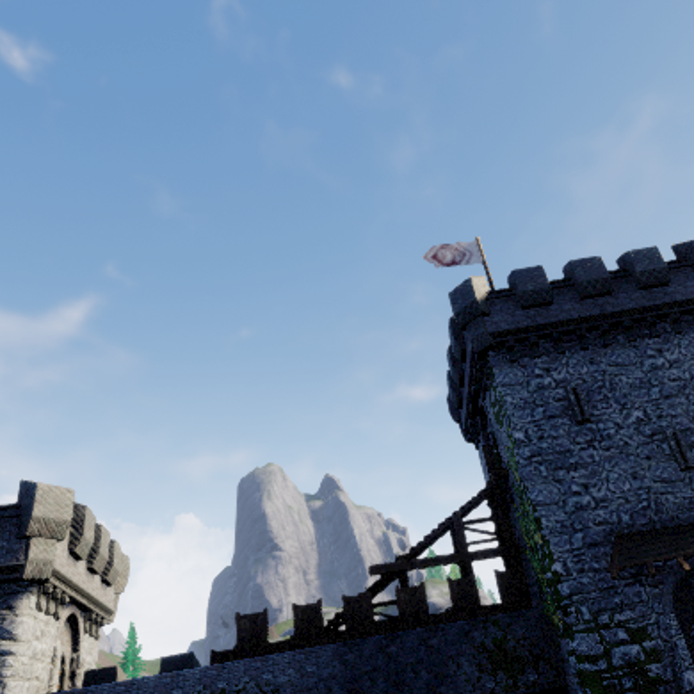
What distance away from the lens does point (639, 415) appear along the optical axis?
2077 cm

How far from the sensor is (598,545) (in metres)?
18.6

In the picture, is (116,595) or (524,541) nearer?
(524,541)

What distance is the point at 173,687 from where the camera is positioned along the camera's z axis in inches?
760

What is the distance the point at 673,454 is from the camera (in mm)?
19731

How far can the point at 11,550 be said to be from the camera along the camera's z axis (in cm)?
2014

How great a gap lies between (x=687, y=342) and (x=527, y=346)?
6.52 meters

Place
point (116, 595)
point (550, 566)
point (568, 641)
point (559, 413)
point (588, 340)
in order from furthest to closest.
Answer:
1. point (116, 595)
2. point (588, 340)
3. point (559, 413)
4. point (550, 566)
5. point (568, 641)

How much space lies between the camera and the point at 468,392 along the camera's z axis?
2730 centimetres

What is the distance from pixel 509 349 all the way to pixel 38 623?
787 inches

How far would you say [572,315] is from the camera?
23002mm

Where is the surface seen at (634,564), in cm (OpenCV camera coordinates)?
(945, 717, 1738)

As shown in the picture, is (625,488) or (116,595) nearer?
(625,488)

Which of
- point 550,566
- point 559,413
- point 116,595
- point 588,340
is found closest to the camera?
point 550,566

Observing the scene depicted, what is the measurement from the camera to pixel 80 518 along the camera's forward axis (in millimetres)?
23107

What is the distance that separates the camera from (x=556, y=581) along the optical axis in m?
18.3

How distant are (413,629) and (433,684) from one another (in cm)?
216

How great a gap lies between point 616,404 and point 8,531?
73.6 feet

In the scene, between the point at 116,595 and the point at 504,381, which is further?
the point at 116,595

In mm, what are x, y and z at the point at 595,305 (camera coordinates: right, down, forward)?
(10530, -1701, 23107)

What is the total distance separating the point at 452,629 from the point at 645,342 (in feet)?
44.8

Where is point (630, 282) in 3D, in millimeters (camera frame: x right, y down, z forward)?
(12257, -2730, 23454)

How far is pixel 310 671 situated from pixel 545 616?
854 centimetres
